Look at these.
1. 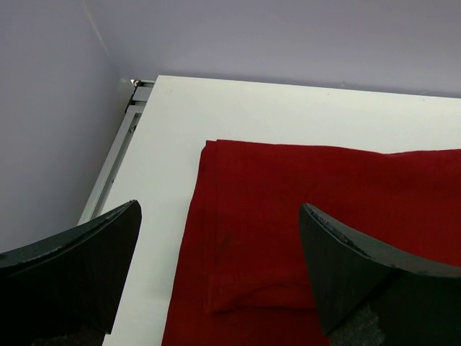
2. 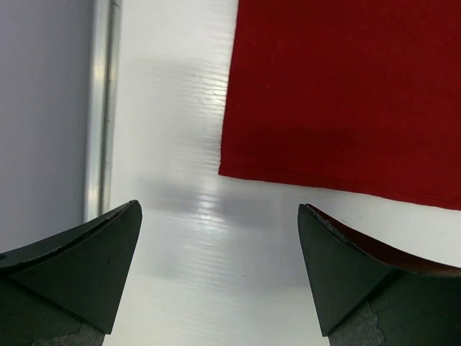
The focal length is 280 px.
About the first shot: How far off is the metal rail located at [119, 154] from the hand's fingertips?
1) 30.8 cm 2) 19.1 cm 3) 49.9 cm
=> 2
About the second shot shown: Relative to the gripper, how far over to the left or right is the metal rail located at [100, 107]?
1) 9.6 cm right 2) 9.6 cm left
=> 2
